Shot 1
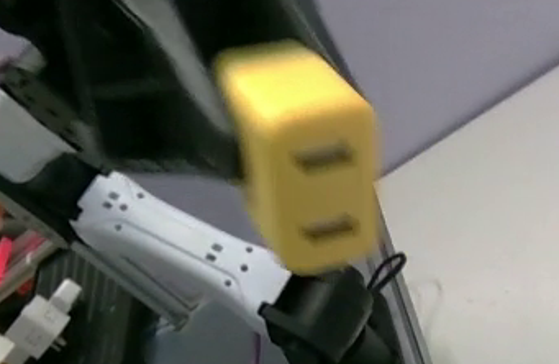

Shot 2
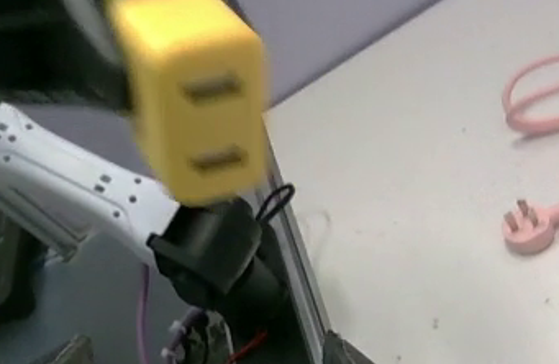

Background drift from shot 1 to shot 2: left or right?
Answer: left
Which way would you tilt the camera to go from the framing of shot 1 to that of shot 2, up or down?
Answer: down
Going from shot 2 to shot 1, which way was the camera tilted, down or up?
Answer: up
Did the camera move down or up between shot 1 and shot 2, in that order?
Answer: down
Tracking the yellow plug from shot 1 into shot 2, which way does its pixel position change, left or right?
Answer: left
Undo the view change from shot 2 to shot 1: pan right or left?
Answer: right
